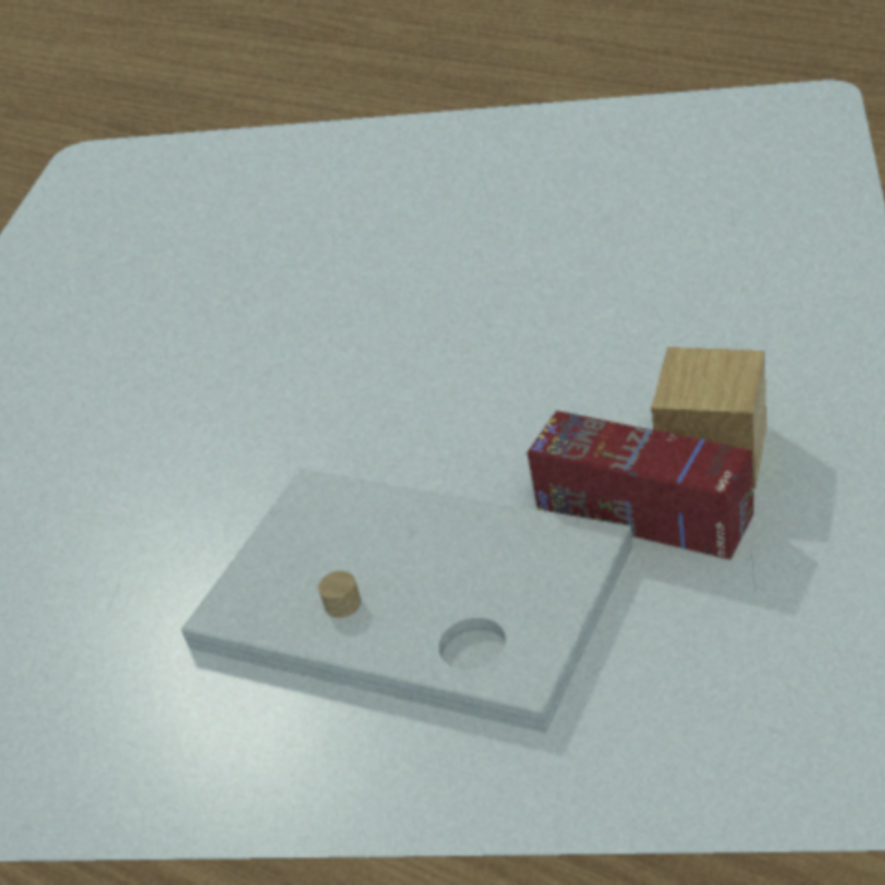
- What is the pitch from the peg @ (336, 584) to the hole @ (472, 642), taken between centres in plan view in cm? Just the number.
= 4.2
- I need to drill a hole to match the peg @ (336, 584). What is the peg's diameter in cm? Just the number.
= 1.1
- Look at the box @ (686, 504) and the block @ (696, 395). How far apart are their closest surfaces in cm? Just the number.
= 0.5
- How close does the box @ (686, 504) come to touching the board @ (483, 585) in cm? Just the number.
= 0.3
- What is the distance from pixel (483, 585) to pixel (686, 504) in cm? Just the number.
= 6.2
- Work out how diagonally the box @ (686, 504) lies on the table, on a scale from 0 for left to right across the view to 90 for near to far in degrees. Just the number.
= 29
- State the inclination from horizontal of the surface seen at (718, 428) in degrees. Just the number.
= 90
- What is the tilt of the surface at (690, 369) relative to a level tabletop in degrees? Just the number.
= 0
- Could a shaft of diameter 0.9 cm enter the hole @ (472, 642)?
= yes
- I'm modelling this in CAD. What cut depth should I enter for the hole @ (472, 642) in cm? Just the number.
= 0.5
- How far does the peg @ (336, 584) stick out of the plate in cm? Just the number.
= 0.8
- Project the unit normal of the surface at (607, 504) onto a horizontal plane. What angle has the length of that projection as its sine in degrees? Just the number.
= 90
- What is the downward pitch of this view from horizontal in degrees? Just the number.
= 39
